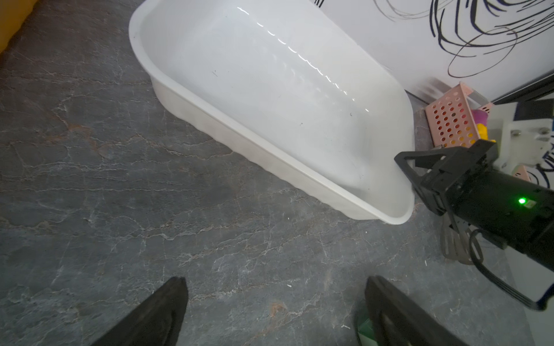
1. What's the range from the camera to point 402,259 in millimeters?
roughly 316 mm
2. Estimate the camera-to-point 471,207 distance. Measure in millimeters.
roughly 194 mm
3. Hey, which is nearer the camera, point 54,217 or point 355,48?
point 54,217
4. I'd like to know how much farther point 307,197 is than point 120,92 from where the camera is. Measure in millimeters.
roughly 67 mm
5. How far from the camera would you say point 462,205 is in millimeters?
roughly 201 mm
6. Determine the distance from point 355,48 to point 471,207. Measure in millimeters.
roughly 258 mm
